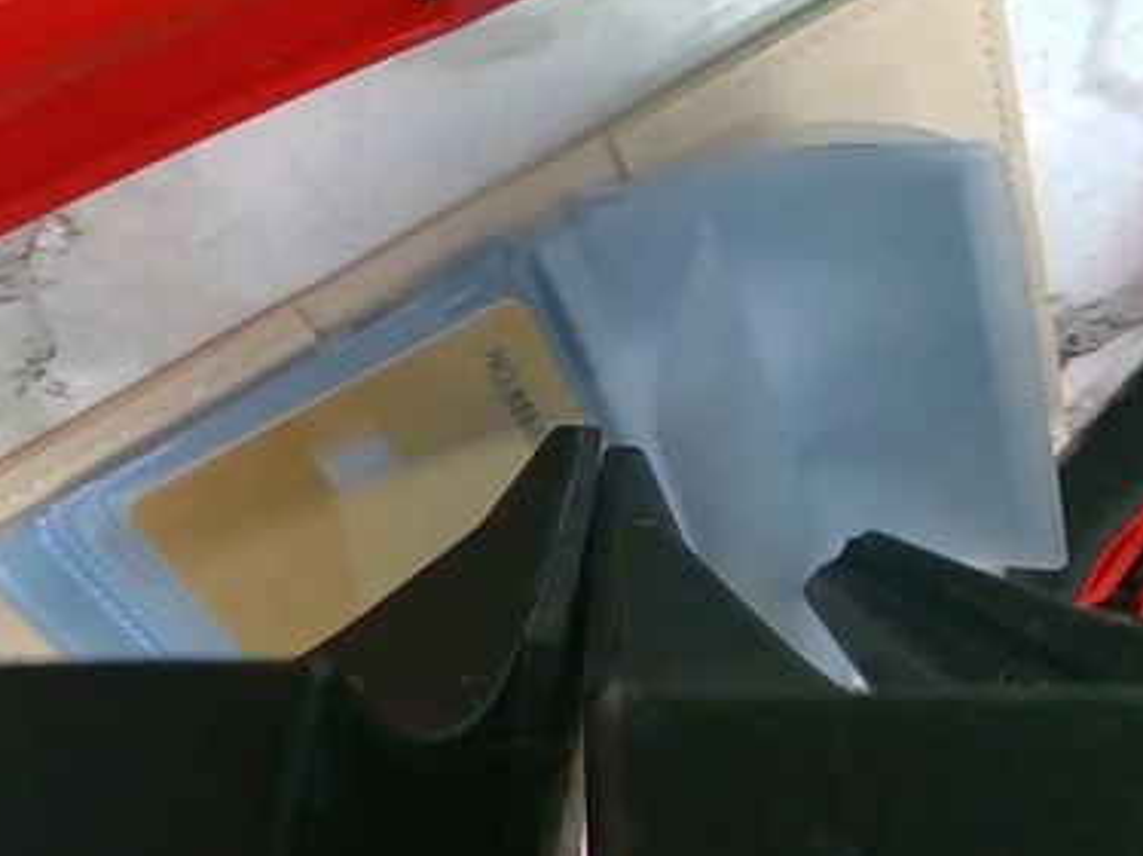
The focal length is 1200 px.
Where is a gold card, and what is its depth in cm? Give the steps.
Position in the image: (304, 524)
Edge pixels: (193, 589), (563, 386)
Span in the image = √((563 − 193)² + (589 − 386)²) = 422 px
Physical span ≈ 5.3 cm
Distance from the camera = focal length × physical span / span in the image = 1200 × 5.3 / 422 = 15.1 cm
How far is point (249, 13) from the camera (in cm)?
8.8
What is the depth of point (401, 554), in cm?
16.0
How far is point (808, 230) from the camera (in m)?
0.155
